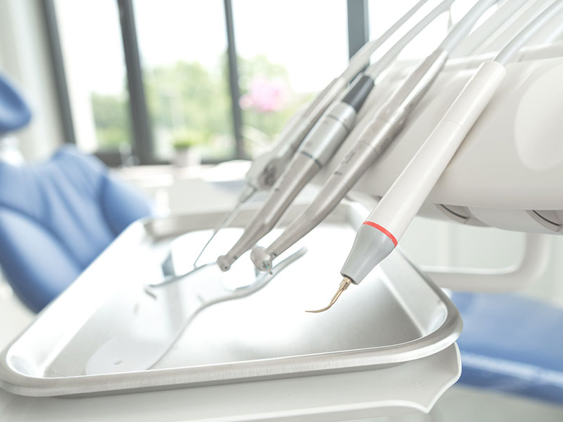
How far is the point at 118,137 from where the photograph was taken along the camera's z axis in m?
2.45

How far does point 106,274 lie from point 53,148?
2.29 meters

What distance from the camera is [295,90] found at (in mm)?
2152

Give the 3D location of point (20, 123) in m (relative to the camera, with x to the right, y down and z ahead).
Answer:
(-0.65, -0.22, 1.24)

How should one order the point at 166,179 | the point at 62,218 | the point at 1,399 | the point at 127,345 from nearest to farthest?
the point at 1,399, the point at 127,345, the point at 62,218, the point at 166,179

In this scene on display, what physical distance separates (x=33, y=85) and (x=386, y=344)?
2.46 metres

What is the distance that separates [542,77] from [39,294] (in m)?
0.93

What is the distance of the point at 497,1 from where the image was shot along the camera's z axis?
0.99 feet

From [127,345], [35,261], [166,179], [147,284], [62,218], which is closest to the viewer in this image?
[127,345]

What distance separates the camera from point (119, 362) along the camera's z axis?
0.25 meters

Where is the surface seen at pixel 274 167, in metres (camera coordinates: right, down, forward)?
(-0.01, -0.03, 0.35)

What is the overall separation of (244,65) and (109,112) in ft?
2.41

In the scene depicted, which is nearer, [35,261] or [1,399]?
[1,399]

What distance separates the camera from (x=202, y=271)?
1.21ft

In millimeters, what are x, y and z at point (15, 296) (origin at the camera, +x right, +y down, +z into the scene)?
(-543, 174, 1008)

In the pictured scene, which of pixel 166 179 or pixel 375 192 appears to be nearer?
pixel 375 192

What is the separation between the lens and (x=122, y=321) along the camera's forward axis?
0.31m

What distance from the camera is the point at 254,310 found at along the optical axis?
303mm

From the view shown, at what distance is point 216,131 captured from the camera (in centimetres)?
232

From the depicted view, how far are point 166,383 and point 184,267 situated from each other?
168 millimetres

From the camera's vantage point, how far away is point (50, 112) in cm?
237

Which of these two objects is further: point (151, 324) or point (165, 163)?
point (165, 163)

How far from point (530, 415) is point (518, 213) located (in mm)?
1283
